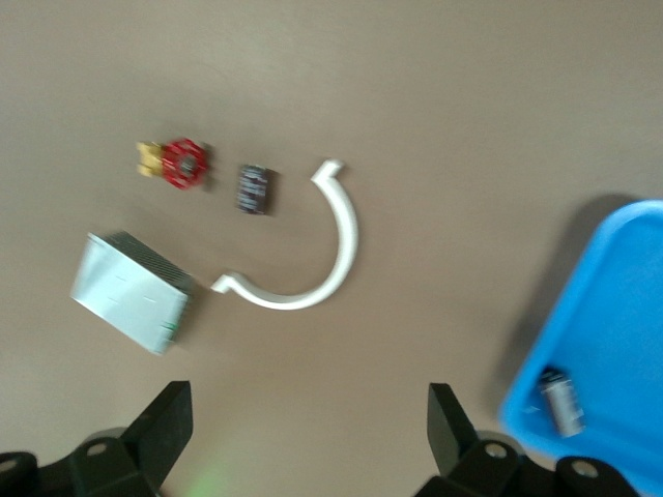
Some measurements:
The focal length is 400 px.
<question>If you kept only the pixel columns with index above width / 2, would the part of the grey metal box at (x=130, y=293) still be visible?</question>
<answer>no</answer>
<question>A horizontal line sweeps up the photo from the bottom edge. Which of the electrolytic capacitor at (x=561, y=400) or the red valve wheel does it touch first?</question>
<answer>the electrolytic capacitor</answer>
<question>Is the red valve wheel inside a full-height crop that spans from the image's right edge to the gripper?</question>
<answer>no</answer>
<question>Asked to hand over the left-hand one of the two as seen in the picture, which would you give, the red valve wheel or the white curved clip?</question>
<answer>the red valve wheel</answer>
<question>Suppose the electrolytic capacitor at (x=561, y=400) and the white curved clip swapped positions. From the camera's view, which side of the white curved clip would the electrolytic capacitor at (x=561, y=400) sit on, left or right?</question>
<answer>left</answer>
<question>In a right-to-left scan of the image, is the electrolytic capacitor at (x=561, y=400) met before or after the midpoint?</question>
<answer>before</answer>
